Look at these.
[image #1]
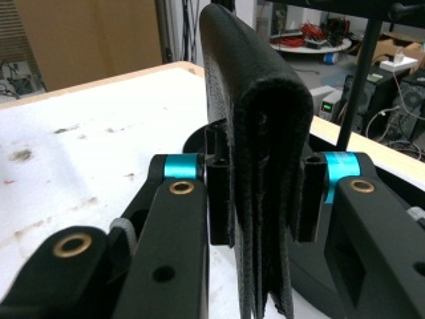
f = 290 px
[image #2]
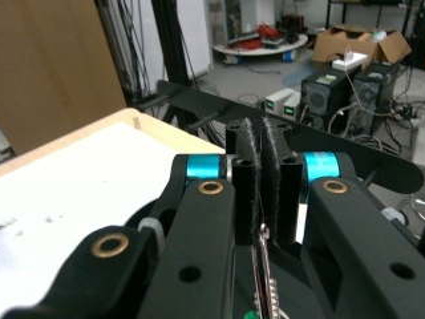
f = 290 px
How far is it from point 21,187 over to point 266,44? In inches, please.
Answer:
101.0 in
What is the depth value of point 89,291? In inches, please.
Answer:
1.9 in
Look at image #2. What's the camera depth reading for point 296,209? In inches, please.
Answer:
3.4 in
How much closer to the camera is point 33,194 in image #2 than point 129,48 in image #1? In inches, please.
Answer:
52.6 in
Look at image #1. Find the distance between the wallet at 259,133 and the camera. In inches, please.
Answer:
3.0 in
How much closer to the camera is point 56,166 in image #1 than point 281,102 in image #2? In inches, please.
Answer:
54.1 in
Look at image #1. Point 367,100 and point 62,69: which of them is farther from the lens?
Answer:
Point 62,69
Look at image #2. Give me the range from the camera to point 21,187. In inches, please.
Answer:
20.1 in
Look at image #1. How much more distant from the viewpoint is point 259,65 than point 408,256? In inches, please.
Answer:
1.1 in
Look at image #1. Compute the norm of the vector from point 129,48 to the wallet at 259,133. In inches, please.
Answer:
76.8 in
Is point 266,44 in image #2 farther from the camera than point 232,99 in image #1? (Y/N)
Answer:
Y
